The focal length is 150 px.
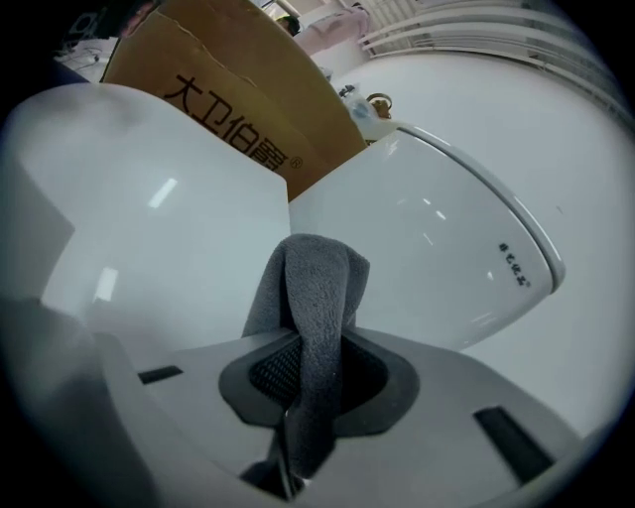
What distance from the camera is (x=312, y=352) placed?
81 mm

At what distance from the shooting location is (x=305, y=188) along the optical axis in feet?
1.422

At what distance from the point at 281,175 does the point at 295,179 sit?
0.042 meters

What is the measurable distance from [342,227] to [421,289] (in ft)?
0.420

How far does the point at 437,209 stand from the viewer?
14.1 centimetres

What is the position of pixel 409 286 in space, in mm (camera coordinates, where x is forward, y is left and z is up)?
(134, -88, -33)

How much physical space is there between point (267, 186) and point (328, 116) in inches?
9.31

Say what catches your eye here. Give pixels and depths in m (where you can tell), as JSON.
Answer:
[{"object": "lid", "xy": [149, 229]}, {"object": "cloth", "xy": [312, 297], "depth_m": 0.094}]

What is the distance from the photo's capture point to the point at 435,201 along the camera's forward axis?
5.70 inches

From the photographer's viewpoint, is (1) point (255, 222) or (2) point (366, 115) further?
(2) point (366, 115)

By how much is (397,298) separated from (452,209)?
0.115m

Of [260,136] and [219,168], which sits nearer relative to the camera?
[219,168]

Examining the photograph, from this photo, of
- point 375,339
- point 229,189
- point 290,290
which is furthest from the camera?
point 229,189

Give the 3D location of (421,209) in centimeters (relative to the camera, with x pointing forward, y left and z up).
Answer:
(15.2, -11.7, 5.0)

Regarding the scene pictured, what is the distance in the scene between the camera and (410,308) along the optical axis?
12.6cm

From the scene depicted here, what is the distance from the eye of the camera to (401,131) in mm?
219

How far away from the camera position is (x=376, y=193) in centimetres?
19.8

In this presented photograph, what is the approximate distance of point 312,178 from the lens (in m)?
0.413
